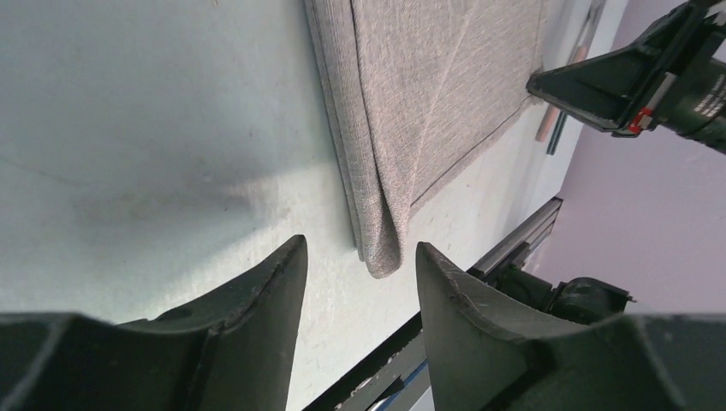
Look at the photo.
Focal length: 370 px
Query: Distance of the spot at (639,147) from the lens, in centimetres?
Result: ~63.0 centimetres.
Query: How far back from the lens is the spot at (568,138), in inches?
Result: ~22.6 inches.
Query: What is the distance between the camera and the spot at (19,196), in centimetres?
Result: ~8.9 centimetres.
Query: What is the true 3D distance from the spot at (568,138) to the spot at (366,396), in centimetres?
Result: ~49.5 centimetres.
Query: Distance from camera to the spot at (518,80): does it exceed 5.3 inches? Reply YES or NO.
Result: YES.
